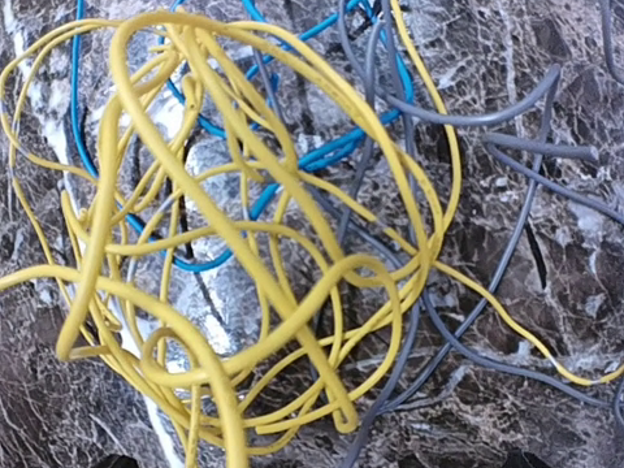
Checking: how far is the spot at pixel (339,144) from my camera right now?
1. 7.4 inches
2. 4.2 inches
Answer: 2.
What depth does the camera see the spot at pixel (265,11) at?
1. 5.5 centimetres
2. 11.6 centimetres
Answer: 2.
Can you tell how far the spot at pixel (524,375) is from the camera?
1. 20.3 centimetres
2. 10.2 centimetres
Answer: 2.
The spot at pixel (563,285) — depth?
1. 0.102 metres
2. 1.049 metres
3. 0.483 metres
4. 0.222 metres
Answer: 1.
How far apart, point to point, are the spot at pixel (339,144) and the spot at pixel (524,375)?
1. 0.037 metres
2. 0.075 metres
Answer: 2.
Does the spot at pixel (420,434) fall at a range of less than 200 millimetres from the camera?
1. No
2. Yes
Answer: 2.
